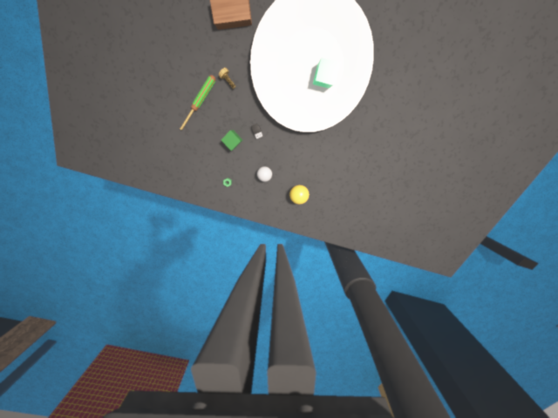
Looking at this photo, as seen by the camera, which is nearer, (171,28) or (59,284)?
(171,28)

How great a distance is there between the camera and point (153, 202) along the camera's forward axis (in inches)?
57.47

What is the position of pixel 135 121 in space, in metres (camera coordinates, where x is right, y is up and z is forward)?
(-0.297, 0.182, 0.402)

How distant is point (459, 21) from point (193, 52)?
0.475 meters

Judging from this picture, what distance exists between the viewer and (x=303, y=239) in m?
1.584

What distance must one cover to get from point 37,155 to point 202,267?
1.374 meters

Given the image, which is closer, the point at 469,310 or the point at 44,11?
the point at 44,11

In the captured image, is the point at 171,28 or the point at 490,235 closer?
the point at 171,28

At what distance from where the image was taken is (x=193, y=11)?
335mm

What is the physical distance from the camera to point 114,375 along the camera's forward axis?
1897 millimetres

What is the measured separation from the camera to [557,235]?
156.4 cm

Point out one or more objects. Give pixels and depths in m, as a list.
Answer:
- plate [299, 54]: 0.355 m
- ball [264, 173]: 0.412 m
- cube [326, 72]: 0.337 m
- bolt [224, 74]: 0.359 m
- block [232, 139]: 0.390 m
- screwdriver [200, 97]: 0.374 m

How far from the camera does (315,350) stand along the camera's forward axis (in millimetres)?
2132

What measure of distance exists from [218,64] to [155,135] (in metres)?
0.194

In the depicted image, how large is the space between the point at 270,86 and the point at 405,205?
1.344ft

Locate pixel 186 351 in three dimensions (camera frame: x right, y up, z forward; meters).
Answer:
(-1.024, -1.573, 2.142)

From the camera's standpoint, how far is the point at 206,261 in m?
1.671

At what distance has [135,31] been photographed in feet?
1.134
